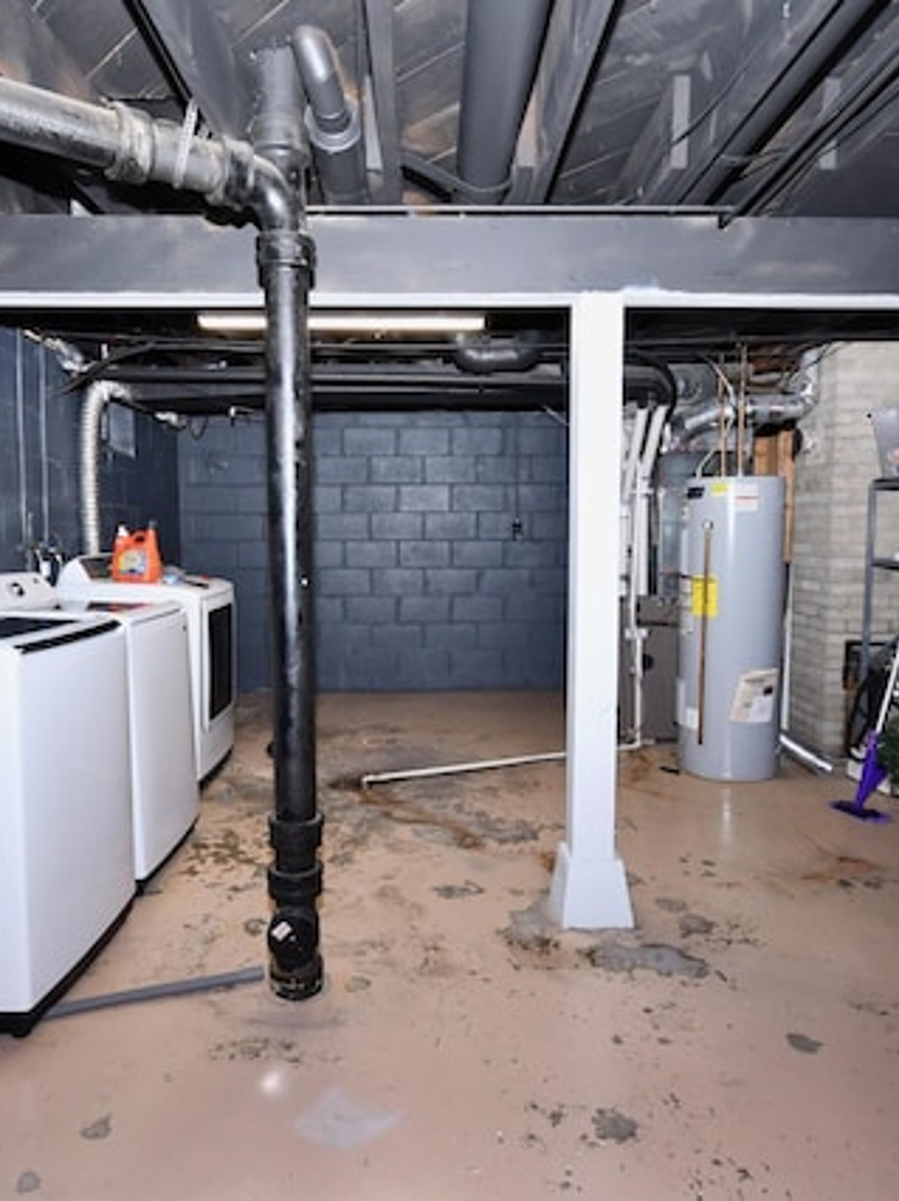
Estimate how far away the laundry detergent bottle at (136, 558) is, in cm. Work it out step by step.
Endpoints: (148, 524), (148, 583)
Actual size: about 28.9 cm
Size in pixels = 583 - 524 = 59 px
Focal length: about 780 px
Distance from the camera = focal length * actual size / size in pixels = 780 * 28.9 / 59 = 382.1 cm
